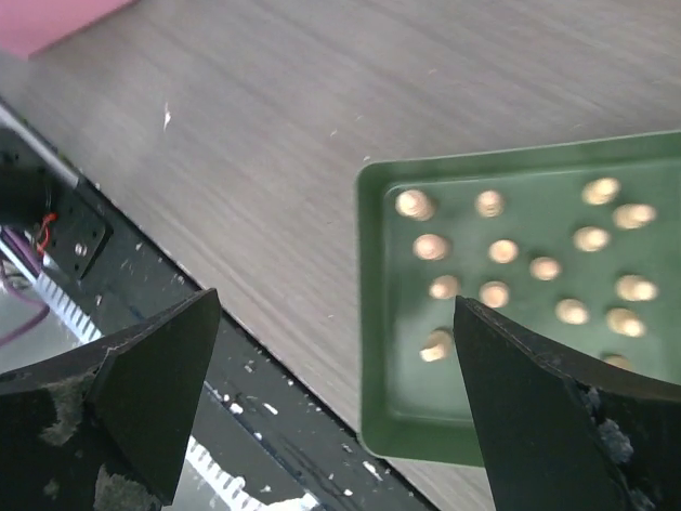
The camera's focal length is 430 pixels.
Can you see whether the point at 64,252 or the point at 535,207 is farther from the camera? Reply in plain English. It would be the point at 64,252.
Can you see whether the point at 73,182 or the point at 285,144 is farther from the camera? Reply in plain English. The point at 73,182 sits farther back.
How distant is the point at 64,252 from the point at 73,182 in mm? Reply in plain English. About 72 millimeters.
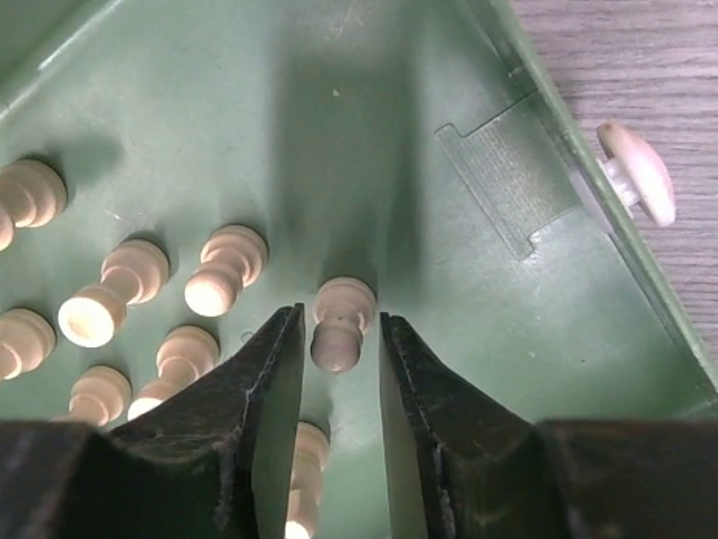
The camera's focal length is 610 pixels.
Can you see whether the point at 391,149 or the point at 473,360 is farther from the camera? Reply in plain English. It would be the point at 473,360.
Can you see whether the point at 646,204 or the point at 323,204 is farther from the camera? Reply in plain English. The point at 323,204 sits farther back.
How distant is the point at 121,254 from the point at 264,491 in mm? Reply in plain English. About 87 millimeters.
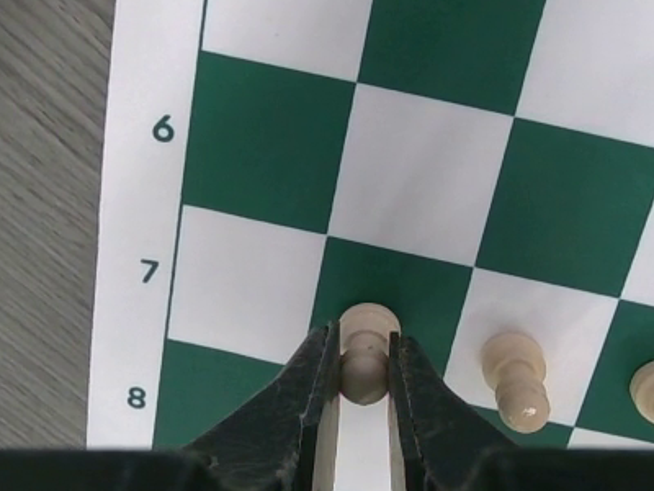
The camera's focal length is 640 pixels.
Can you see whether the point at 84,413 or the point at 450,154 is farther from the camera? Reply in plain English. It would be the point at 84,413.
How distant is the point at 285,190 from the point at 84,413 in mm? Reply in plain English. About 89 millimeters.
